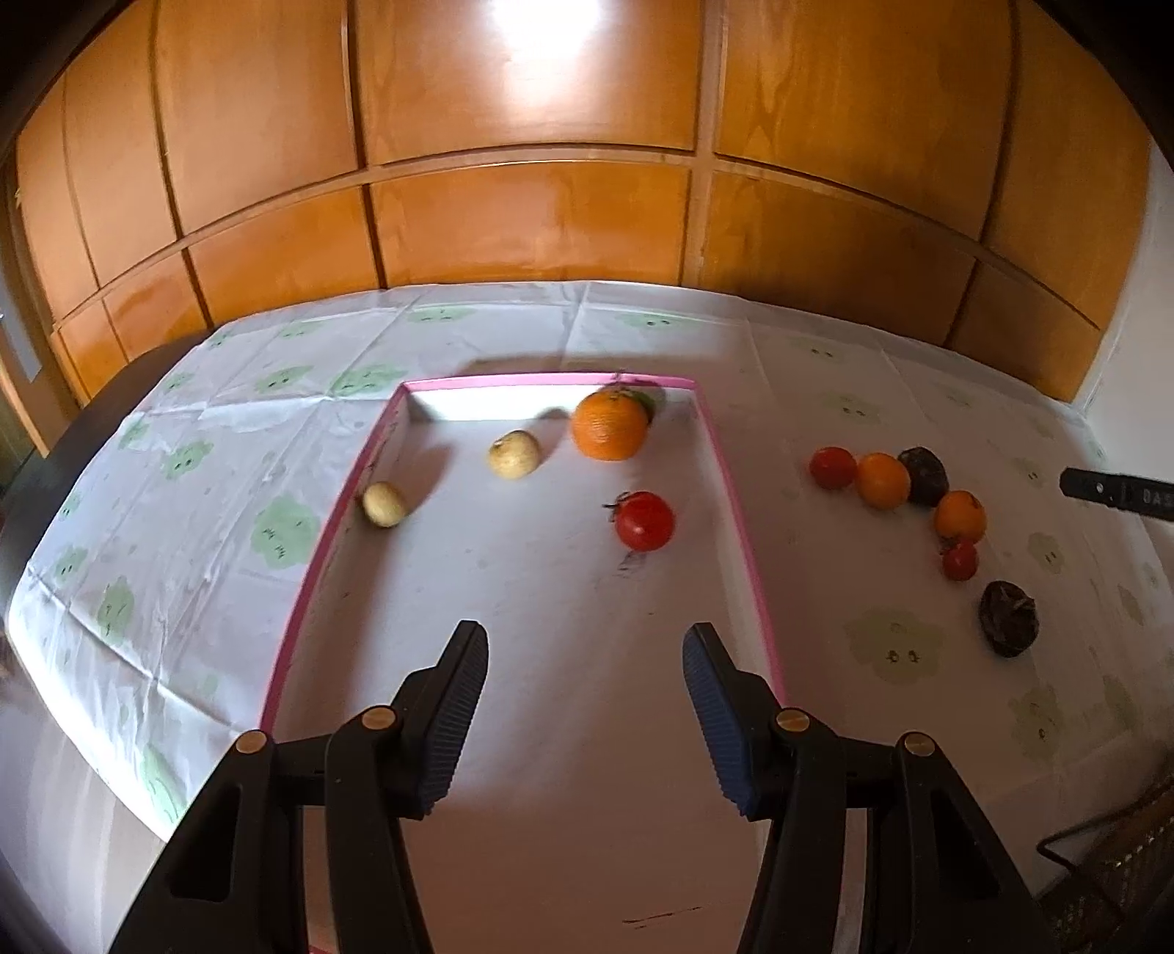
Would choosing the red tomato located at [833, 465] be an error if the request was for whichever of the red tomato located at [833, 465] and the pale round fruit located at [515, 455] is further left in the image? yes
From the camera's view, the small yellow fruit located at [385, 508] is not on which side of the red tomato located at [833, 465]: right or left? right
Which side of the small yellow fruit located at [385, 508] would you tap to send it toward the middle of the picture, right or left? left
